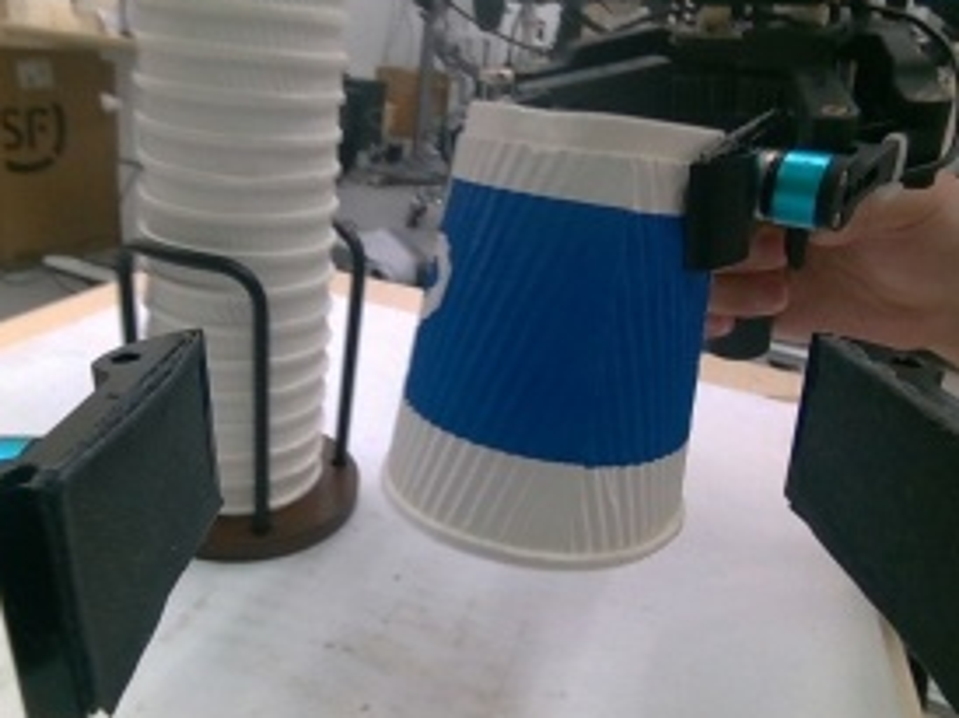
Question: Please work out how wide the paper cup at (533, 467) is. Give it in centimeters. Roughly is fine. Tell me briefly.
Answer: Looks like 6 cm.

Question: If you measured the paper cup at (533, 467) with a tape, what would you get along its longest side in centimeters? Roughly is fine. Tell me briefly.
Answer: Estimated 9 cm.

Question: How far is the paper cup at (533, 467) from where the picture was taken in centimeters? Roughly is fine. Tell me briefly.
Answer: Approximately 15 cm.

